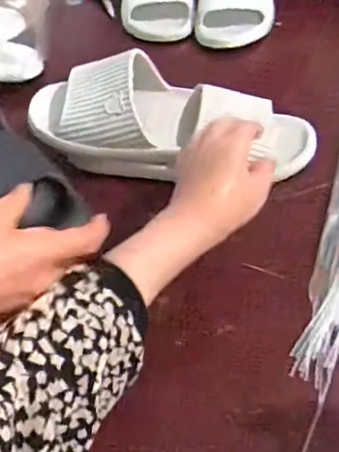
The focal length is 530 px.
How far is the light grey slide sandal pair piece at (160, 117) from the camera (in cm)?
59.5
